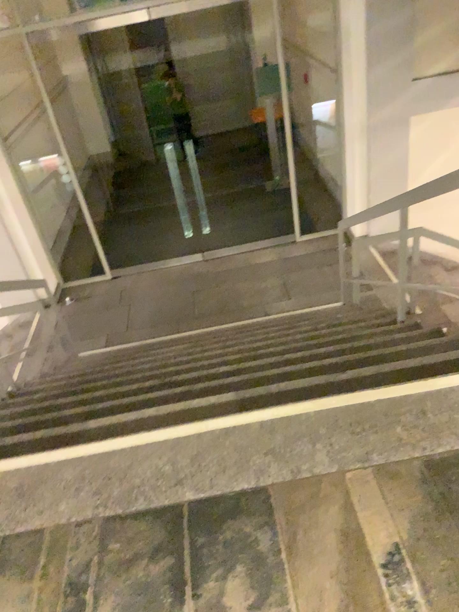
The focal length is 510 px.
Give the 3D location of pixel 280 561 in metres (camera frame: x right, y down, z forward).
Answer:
(0.14, 0.73, 1.41)

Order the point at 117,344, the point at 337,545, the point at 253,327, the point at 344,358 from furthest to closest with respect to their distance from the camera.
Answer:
the point at 117,344, the point at 253,327, the point at 344,358, the point at 337,545

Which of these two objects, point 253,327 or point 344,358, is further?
point 253,327

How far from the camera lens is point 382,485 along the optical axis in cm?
156

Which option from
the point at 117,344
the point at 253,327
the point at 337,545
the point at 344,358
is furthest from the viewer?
the point at 117,344

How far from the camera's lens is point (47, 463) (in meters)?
1.84

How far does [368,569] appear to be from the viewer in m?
1.36

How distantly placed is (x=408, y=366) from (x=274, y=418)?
70 centimetres

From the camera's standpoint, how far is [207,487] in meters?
1.65

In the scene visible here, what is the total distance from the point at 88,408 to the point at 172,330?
2352 millimetres

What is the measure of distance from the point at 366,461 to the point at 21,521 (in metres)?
1.14

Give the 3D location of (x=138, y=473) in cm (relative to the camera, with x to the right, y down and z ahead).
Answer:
(-31, 60, 175)

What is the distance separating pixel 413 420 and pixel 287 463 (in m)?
0.46

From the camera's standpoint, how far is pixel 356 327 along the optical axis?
3.31m

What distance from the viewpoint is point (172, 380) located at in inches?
113

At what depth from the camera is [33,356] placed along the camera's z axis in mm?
4863

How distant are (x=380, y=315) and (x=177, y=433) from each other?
2163 millimetres

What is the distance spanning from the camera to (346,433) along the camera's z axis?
1744 millimetres

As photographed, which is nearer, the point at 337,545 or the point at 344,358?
the point at 337,545

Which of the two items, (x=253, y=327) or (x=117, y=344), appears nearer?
(x=253, y=327)

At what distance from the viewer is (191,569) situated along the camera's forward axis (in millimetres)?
1439

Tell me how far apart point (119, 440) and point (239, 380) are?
805 mm

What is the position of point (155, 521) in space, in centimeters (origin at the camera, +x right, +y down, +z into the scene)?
(-23, 69, 159)
